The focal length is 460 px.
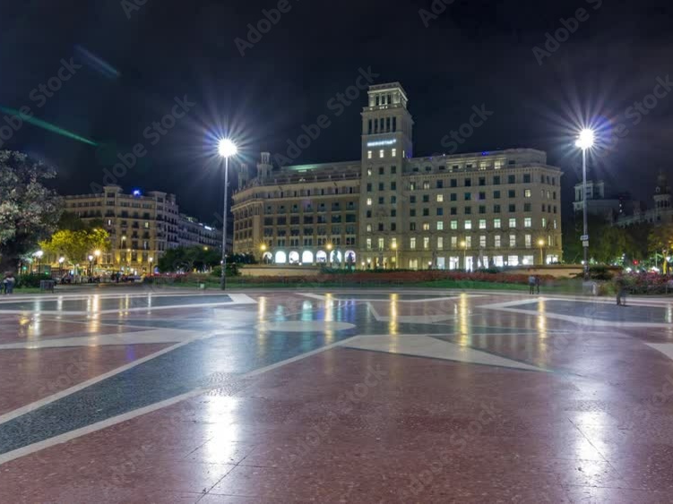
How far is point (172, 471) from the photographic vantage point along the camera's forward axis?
451 cm

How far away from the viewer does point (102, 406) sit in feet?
22.3

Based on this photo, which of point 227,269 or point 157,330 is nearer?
point 157,330

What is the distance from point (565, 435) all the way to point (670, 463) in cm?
105

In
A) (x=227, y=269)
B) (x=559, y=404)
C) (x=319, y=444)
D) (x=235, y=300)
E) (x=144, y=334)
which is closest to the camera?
(x=319, y=444)

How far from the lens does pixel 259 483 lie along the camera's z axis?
4.17 m

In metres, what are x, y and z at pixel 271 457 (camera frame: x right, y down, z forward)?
(-0.64, 2.09, 4.75)

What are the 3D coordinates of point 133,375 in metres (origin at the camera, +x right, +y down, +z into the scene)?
(-3.68, 2.27, 8.82)

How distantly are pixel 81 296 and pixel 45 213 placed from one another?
16.2 metres

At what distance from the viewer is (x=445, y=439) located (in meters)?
5.07

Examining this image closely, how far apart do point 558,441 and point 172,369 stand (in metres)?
7.20

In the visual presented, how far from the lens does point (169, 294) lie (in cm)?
3836

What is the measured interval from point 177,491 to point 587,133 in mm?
34203

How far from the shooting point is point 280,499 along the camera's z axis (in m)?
3.85

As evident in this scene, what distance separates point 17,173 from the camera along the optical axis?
4451 centimetres

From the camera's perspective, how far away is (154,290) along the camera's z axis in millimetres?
45630

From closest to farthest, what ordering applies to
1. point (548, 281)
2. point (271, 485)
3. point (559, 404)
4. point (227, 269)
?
point (271, 485) → point (559, 404) → point (548, 281) → point (227, 269)

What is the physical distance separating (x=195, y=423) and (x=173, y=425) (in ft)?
0.85

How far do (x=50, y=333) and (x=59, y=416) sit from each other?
33.3ft

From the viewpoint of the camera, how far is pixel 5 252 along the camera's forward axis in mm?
47148

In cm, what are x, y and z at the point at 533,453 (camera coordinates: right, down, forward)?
(205, 210, 460)

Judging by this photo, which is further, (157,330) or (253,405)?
(157,330)

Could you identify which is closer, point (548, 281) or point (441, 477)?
point (441, 477)
